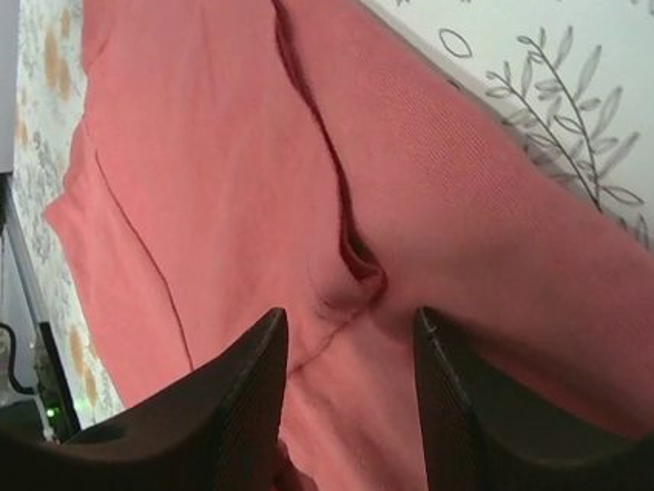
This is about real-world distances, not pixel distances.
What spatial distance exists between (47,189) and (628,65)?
1.622ft

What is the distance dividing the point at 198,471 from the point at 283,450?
0.468 feet

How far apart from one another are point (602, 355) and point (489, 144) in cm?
4.6

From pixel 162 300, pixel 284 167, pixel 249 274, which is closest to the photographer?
pixel 284 167

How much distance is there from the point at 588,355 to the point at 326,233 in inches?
2.99

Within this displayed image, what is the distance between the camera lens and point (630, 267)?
9.9 cm

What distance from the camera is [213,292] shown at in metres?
0.230

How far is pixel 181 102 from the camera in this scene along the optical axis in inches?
9.58

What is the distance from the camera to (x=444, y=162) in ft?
0.422

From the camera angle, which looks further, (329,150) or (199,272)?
(199,272)

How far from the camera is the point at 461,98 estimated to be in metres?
0.129

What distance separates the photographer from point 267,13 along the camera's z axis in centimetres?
18.3

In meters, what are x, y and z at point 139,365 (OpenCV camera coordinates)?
(-0.090, 0.058, 0.297)

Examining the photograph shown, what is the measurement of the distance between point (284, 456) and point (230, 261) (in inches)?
2.71

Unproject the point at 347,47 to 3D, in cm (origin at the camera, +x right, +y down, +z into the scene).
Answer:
(0.6, -5.2, 15.8)

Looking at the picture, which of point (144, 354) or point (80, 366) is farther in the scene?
point (80, 366)

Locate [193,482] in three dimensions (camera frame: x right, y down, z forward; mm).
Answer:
(-14, 25, 64)

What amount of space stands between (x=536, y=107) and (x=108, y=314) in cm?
26.0

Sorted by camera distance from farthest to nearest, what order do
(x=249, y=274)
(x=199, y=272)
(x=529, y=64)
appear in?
(x=199, y=272) > (x=249, y=274) > (x=529, y=64)

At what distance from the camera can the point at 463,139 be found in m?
0.126

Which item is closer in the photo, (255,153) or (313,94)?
(313,94)

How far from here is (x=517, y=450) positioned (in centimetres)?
6.2

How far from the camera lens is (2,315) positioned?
821 millimetres
